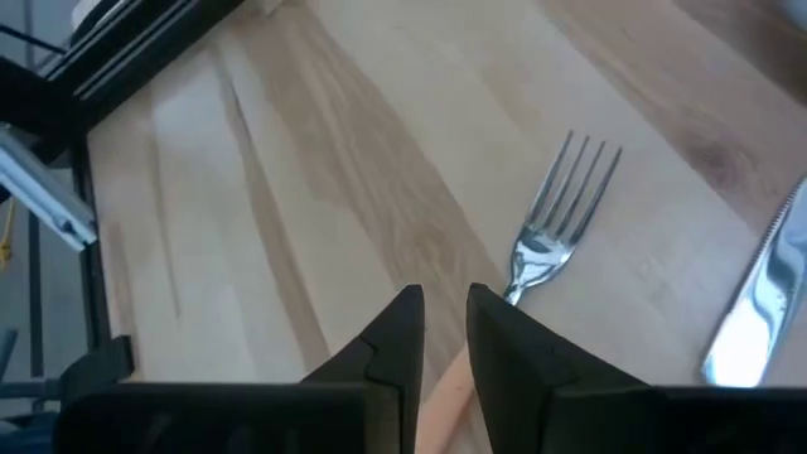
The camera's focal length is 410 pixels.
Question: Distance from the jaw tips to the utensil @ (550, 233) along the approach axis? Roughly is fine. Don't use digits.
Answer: sixty-seven millimetres

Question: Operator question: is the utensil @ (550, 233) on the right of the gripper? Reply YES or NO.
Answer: YES

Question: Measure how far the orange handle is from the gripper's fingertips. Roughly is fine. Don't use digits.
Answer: eighty millimetres

